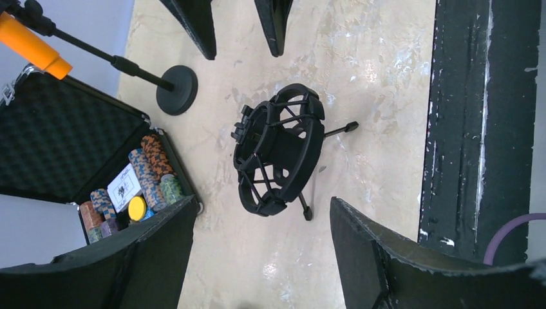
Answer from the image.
The remaining forward travel before the fingers are even with the orange microphone located at <17, 38> is 246mm.
Compared with the jaws, the orange microphone located at <17, 38> is off to the left.
